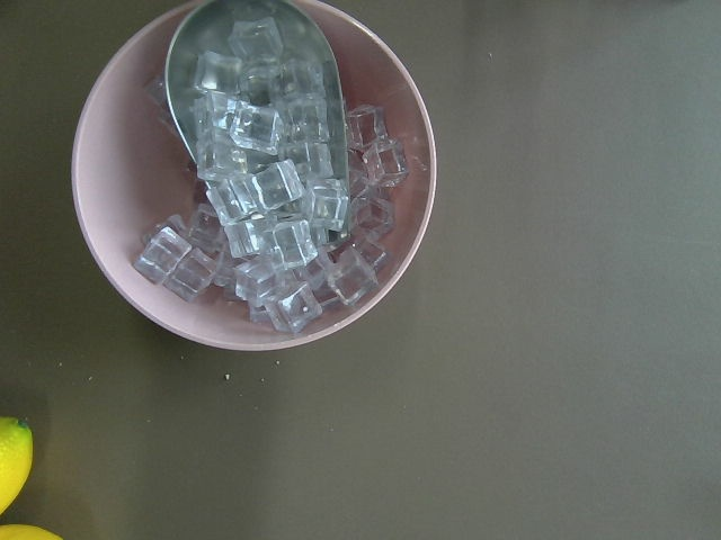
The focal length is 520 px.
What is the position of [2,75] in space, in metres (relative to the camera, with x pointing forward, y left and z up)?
(0.385, 0.267, 0.143)

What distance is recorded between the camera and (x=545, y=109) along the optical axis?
0.38 meters

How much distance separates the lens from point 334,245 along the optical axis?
310mm

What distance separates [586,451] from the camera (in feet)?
1.22

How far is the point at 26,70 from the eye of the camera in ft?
1.26

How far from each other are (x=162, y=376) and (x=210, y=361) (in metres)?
0.04

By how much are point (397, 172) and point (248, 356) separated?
0.17m

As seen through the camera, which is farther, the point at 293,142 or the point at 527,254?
the point at 527,254

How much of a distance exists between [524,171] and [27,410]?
398 millimetres

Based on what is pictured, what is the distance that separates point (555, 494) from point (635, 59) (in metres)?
0.32

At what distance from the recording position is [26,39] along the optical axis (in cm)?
38.6

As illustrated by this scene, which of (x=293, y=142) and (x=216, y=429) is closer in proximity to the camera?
(x=293, y=142)

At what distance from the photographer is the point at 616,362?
0.37m

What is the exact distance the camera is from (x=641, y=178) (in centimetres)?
38.1

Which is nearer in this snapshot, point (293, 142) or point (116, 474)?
point (293, 142)

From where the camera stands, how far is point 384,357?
1.228ft

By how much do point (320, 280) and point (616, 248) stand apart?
0.730ft

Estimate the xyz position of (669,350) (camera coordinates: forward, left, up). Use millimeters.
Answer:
(374, -221, -59)

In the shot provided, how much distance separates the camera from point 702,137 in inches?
15.04

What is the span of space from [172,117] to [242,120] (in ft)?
0.13

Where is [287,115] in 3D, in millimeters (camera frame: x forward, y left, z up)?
(293, 42, 86)
